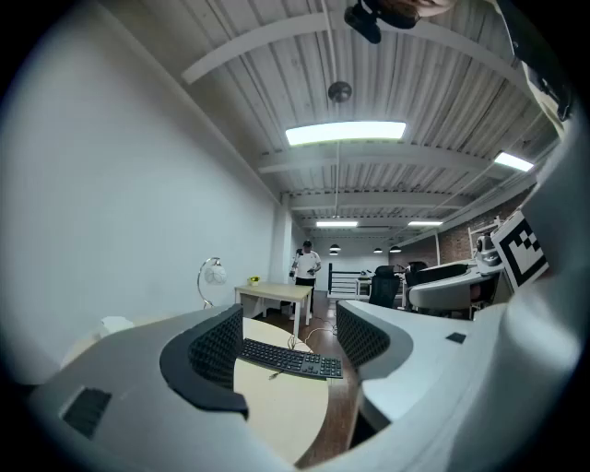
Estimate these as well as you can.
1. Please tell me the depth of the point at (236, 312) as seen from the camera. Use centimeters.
Looks like 9.6 cm.
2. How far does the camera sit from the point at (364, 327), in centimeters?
Around 7.4 cm.
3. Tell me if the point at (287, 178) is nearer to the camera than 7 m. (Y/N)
Y
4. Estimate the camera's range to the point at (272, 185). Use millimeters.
Around 3047 mm.
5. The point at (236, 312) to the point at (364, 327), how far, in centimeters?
roughly 9.3 cm
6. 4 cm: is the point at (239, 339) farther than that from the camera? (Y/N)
Y
